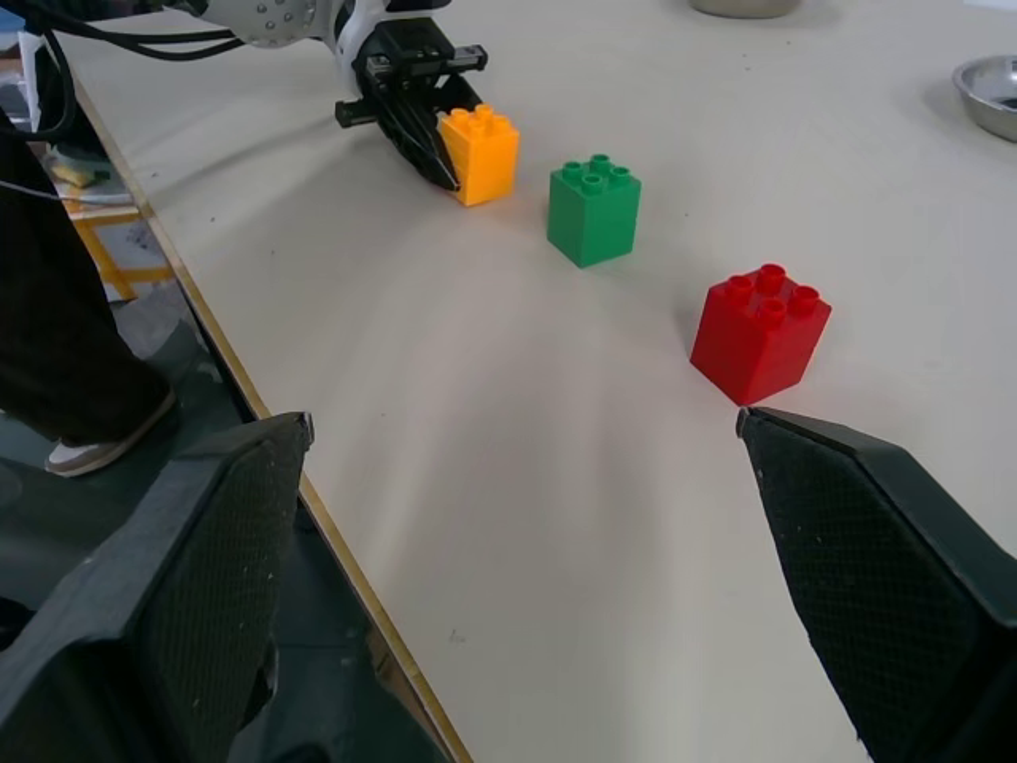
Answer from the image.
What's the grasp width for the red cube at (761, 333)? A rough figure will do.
0.04 meters.
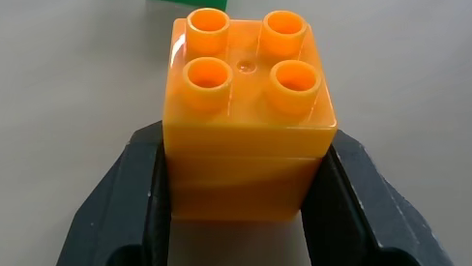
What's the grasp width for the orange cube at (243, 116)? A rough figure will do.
0.03 meters.
